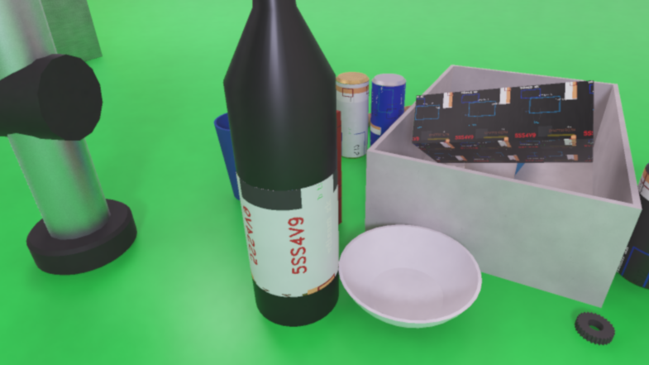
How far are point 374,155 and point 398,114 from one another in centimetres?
21.3

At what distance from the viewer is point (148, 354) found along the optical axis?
0.397m

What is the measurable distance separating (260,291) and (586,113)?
1.170ft

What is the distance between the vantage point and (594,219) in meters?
0.385

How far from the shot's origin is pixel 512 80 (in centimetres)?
71.0

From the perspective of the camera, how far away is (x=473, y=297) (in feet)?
1.271

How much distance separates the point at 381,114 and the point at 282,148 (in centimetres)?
36.7

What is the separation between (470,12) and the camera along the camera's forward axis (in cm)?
190.6

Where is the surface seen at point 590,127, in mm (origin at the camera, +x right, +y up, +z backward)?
(253, 53, -395)

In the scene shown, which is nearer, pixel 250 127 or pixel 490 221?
pixel 250 127

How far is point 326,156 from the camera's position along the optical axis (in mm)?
341

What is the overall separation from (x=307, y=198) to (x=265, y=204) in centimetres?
3.4

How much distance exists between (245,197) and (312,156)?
0.072 meters

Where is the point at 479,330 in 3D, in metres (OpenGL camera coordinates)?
(0.148, -0.141, -0.404)

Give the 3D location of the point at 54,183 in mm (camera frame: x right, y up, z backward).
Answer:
(-280, -1, -453)

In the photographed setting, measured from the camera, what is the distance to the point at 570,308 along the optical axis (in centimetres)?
42.3

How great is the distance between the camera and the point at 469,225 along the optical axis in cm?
45.2

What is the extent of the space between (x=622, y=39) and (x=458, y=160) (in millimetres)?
1291

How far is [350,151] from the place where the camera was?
69.9 cm
